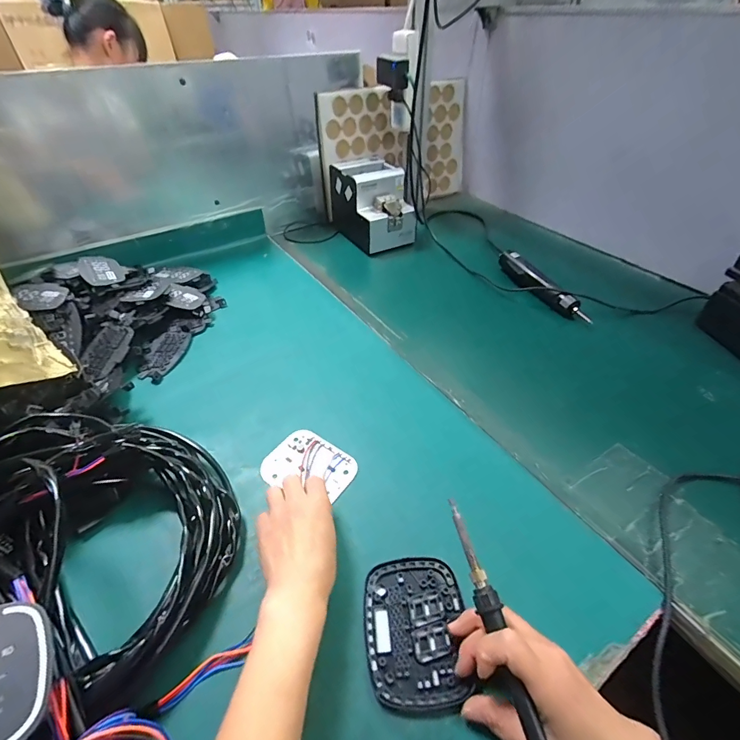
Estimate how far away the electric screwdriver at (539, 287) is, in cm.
72.9
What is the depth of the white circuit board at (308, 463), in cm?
46.3
